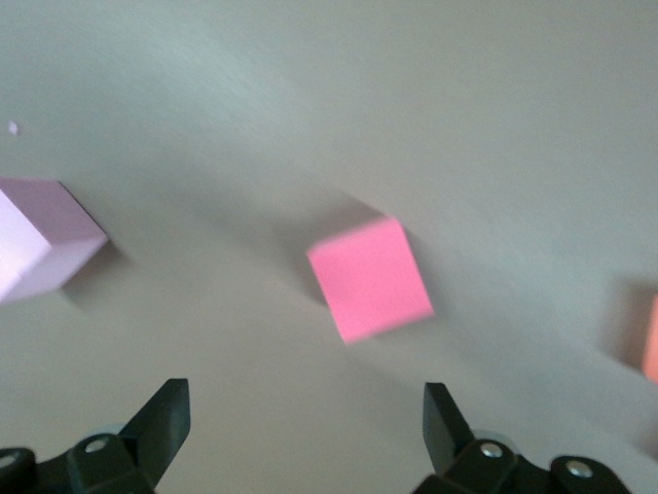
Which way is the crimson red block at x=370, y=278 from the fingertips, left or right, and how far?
My estimate is 34 millimetres right.
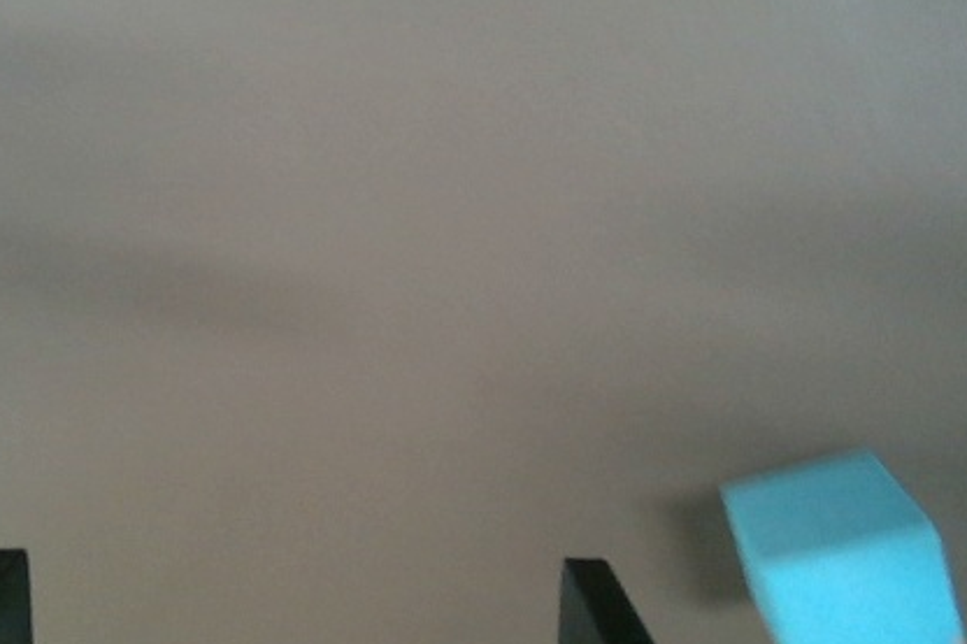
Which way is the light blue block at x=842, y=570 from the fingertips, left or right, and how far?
My estimate is 191 millimetres right.
